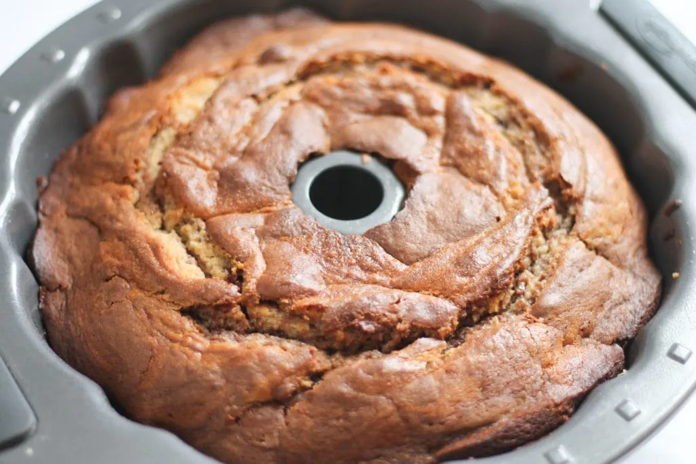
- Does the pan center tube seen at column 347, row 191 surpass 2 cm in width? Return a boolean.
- true
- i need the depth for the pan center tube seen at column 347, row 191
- Roughly 45.1 cm from the viewpoint.
